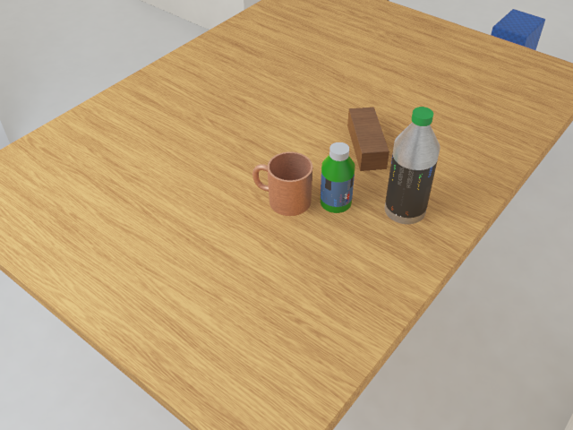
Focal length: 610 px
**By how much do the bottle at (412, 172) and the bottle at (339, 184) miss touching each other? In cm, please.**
5.5 cm

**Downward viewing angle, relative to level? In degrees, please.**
46°

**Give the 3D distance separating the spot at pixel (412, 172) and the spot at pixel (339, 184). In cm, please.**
11.7 cm

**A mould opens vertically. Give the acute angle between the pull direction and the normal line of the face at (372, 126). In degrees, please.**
0°

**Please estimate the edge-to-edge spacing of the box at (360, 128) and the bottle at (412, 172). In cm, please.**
6.8 cm

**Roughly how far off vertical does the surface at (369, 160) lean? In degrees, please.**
0°

